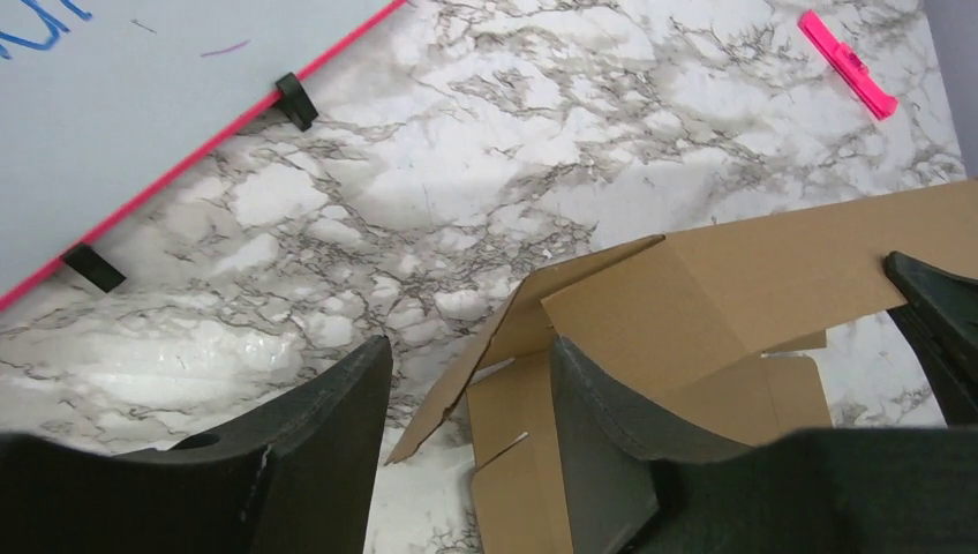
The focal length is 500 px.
**Suppose the gripper grabbed at its current spot and missed the black clip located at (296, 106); from the camera's view, was the miss to the left or right of the black clip?**
right

**A hand reaching in from which edge of the photo is less likely to knock the black clip, right or left?**
right

